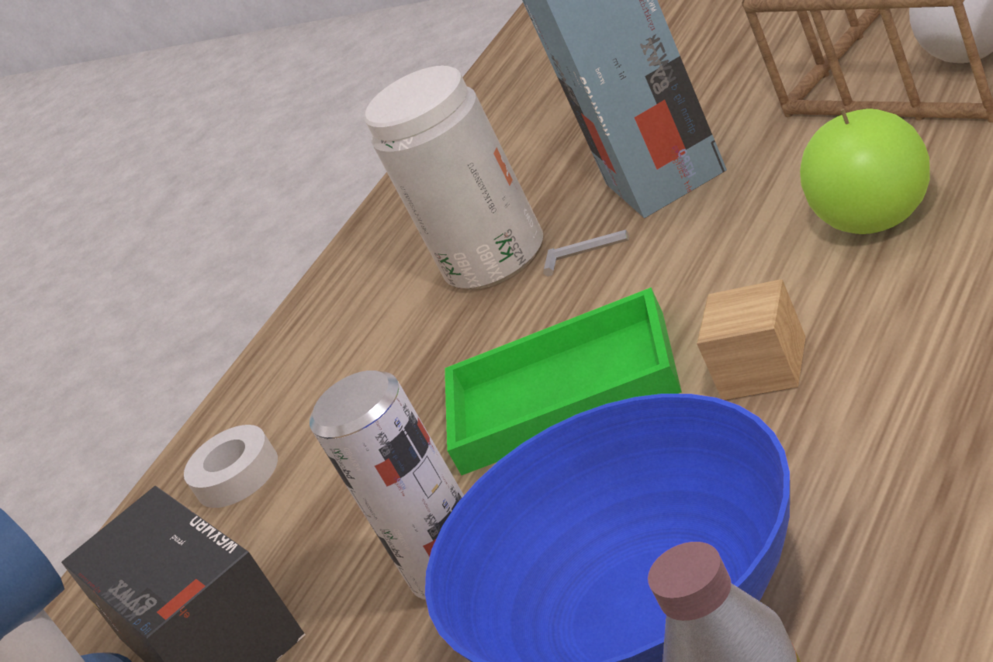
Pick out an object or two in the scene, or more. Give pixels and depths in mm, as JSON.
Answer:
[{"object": "block", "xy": [752, 340], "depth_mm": 957}, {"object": "hex key", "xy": [582, 249], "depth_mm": 1190}]

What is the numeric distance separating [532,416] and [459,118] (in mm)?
236

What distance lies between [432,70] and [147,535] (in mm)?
388

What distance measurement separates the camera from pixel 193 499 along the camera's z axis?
114.9cm

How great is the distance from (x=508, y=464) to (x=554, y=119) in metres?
0.526

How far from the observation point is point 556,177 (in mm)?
1301

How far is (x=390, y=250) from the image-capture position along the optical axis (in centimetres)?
132.0

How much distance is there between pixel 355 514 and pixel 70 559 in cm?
17.4

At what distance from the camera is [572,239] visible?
121.5cm

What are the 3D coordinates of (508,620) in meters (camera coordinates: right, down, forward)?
(0.006, 0.152, 0.883)

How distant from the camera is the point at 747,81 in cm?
129.6

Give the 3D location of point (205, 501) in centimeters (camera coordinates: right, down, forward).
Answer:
(-19.5, 11.5, 113.1)

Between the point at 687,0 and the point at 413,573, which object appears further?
the point at 687,0

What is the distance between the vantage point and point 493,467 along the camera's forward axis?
919mm

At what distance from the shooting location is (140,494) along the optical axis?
1184 millimetres

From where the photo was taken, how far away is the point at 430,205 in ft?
3.840

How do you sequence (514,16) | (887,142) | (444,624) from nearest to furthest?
(444,624)
(887,142)
(514,16)

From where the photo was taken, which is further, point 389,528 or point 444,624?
point 389,528
